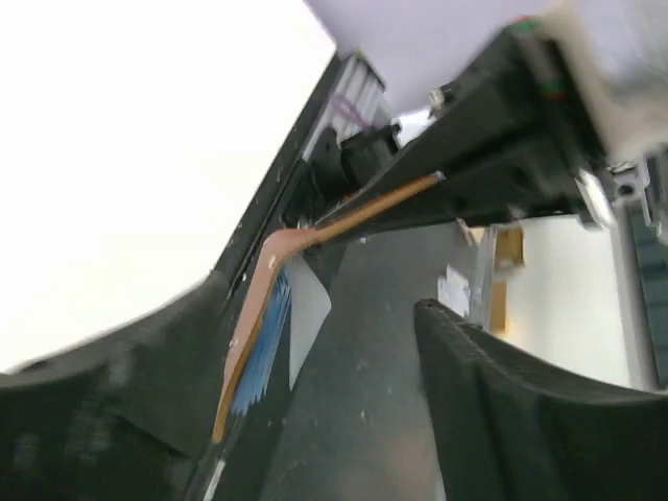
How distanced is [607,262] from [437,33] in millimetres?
2214

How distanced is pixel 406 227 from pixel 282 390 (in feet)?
1.092

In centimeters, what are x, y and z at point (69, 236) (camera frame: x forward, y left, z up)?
(33.8, 22.4, 1.6)

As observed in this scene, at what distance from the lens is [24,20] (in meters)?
0.348

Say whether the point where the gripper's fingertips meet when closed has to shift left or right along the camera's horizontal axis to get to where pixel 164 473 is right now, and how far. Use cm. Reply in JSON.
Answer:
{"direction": "left", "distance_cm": 4.0}

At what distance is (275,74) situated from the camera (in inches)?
22.39

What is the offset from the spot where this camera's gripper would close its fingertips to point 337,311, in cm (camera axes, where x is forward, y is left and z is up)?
(41.0, -0.8, -5.8)

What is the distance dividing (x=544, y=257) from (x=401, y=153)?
2798 millimetres

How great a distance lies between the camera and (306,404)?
48.5 centimetres

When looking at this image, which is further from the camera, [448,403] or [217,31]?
[217,31]

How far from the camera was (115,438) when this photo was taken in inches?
3.34

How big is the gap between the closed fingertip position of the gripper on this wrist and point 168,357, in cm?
5.6

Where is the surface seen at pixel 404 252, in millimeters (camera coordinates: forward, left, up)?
(716, -118, 6)

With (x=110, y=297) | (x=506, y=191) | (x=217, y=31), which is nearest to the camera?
(x=506, y=191)

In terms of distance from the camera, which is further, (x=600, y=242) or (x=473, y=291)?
(x=600, y=242)

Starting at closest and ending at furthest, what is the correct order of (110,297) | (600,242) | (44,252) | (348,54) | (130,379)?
(130,379) < (44,252) < (110,297) < (348,54) < (600,242)

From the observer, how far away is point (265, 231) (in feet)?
1.645

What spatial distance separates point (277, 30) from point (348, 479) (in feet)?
2.042

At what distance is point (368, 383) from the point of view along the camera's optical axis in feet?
1.888

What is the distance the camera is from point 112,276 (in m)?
0.357

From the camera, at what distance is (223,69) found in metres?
0.502

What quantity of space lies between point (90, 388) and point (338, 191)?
0.490 metres

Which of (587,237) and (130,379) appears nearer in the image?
(130,379)

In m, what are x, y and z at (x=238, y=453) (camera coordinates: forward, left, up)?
(0.409, 0.099, -0.199)

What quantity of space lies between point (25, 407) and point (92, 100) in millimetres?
399

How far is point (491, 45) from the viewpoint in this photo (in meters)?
0.148

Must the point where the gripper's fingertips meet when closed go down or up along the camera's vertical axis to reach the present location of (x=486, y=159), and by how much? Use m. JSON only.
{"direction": "up", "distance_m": 0.056}
